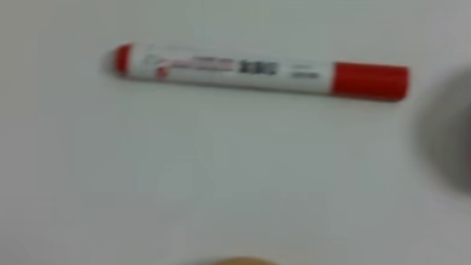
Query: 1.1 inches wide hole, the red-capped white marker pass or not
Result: yes
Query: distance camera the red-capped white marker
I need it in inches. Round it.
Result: 14
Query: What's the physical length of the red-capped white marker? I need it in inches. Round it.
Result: 6
